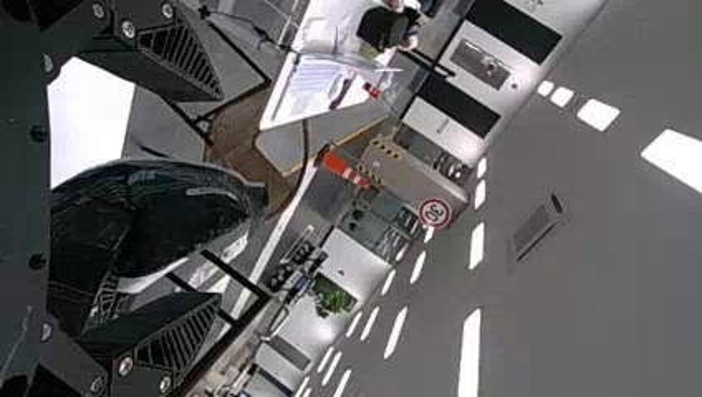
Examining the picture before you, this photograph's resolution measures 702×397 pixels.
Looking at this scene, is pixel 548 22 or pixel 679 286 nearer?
pixel 679 286

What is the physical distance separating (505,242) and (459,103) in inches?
197.44

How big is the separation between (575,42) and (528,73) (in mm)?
1058

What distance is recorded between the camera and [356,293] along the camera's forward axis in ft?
32.427

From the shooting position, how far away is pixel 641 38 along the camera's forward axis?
476.0cm

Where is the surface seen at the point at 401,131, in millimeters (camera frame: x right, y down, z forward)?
(1267, -1672, 9171)

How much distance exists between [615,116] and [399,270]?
6527 mm

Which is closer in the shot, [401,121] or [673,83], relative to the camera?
[673,83]

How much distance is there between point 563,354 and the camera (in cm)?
247.7

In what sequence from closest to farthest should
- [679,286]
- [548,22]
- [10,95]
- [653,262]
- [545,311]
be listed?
[10,95] → [679,286] → [653,262] → [545,311] → [548,22]

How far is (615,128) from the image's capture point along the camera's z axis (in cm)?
392.6

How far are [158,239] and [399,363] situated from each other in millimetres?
5897

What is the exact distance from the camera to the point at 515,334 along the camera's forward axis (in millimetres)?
3151

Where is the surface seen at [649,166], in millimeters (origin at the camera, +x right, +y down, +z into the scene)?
(2451, -252, 2919)

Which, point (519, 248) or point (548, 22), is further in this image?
point (548, 22)

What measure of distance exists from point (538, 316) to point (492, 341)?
1.986 ft

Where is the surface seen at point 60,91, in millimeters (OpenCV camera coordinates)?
(-347, -125, 423)

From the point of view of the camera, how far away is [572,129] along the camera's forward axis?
5.066 meters

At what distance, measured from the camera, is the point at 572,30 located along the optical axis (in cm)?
777.0

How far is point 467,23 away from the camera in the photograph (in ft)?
26.850

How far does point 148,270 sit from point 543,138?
22.159 feet

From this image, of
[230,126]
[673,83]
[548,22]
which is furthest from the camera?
[548,22]

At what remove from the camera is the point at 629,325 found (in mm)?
2126
